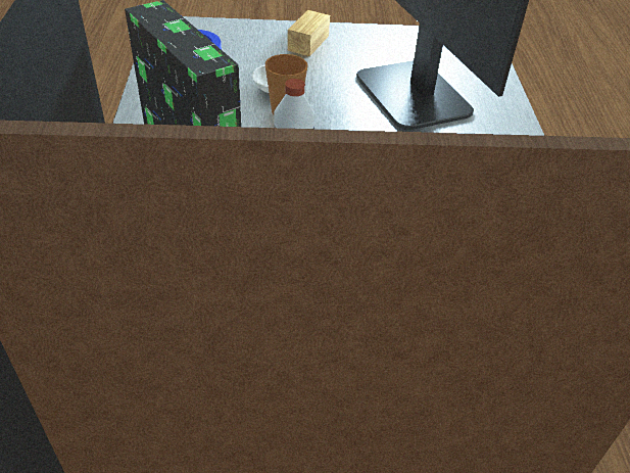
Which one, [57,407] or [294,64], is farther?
[294,64]

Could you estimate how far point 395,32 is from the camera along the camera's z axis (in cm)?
152.0

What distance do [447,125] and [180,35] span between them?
0.618 metres

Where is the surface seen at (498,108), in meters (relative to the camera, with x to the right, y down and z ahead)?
(0.364, -0.253, 1.304)

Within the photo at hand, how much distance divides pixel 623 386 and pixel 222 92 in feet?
2.117

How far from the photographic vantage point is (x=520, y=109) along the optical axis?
1305 mm

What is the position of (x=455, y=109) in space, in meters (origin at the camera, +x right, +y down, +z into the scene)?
(0.273, -0.245, 1.275)

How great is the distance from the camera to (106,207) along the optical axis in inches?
24.95

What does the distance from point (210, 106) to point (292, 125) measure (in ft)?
0.868

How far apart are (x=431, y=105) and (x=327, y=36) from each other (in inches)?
13.36

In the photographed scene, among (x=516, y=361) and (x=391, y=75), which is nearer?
(x=516, y=361)

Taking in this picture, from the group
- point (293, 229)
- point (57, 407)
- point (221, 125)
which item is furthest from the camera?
point (57, 407)

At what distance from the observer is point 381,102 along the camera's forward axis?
1.282 m

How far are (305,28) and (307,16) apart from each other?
2.08 inches

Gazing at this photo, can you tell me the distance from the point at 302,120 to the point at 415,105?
1.137ft

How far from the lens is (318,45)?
1443mm

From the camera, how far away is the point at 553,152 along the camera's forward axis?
598 mm

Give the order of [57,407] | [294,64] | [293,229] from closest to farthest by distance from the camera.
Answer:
[293,229] < [57,407] < [294,64]

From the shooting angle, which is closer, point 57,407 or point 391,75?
point 57,407

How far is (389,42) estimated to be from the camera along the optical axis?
1483 mm

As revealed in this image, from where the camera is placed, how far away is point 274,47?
1441 mm

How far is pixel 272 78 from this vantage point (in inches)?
46.56

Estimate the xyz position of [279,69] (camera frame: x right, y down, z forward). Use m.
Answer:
(-0.066, -0.309, 1.235)
